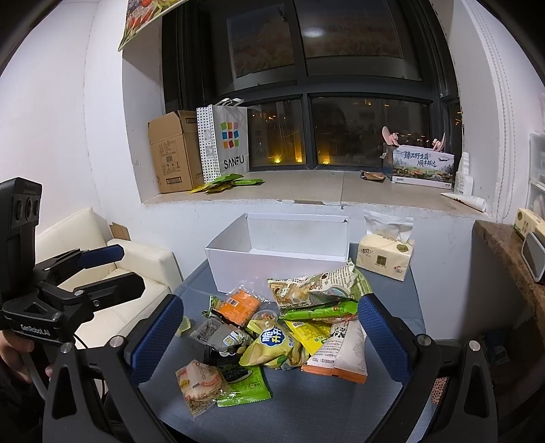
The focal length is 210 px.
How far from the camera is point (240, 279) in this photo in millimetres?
417

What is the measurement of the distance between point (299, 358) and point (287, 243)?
0.346 meters

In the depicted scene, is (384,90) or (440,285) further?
(384,90)

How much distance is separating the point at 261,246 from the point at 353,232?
272mm

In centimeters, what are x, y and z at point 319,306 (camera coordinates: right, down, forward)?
(7.8, 10.9, 30.1)

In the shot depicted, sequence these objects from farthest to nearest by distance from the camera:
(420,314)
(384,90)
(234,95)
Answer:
(234,95) → (384,90) → (420,314)

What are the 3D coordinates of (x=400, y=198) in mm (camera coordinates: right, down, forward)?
(411, -117, 556)

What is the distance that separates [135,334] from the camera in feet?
0.221

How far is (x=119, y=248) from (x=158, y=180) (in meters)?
0.893

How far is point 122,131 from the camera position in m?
0.721

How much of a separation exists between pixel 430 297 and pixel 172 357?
793 millimetres

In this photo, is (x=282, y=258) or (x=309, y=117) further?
(x=309, y=117)

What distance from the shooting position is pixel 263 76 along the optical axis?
1.008 metres

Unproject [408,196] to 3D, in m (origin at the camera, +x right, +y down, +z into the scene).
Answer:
(0.454, -0.126, 0.562)

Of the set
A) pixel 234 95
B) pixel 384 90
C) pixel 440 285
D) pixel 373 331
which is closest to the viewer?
pixel 373 331

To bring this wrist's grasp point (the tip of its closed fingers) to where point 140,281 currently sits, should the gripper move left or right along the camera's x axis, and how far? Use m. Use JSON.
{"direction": "left", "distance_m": 0.089}

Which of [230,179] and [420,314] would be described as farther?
[230,179]

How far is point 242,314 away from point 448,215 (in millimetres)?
608

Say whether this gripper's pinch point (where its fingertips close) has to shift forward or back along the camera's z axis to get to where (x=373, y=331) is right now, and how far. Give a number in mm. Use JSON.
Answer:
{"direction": "back", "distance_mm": 43}

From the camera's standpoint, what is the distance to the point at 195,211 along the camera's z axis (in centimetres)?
76.2

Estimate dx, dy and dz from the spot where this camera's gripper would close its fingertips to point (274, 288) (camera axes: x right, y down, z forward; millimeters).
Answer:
(9, 55, 231)

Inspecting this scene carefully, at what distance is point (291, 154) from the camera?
3.556 feet

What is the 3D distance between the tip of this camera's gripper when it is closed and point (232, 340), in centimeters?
18.4

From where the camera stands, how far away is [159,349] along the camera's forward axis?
7.4 cm

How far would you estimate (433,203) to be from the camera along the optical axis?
500mm

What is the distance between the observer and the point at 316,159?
1039 millimetres

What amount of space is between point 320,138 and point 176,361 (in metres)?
1.090
